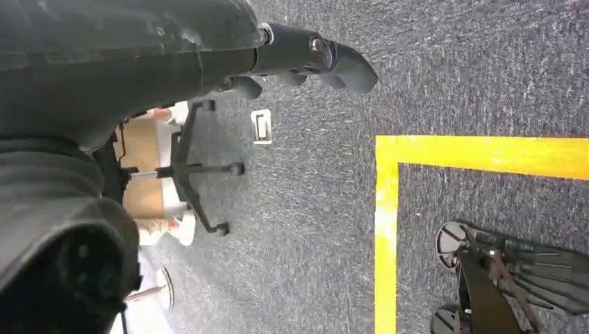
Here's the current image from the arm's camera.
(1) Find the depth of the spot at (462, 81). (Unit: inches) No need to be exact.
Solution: approximately 20in
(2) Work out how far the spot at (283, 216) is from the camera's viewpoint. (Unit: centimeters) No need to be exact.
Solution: approximately 94cm
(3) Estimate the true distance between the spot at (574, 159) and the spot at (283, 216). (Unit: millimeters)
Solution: approximately 698mm
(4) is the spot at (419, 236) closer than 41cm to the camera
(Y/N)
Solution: N
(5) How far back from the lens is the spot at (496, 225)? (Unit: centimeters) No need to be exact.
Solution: approximately 48cm
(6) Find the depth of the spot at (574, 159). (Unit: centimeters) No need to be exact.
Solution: approximately 40cm
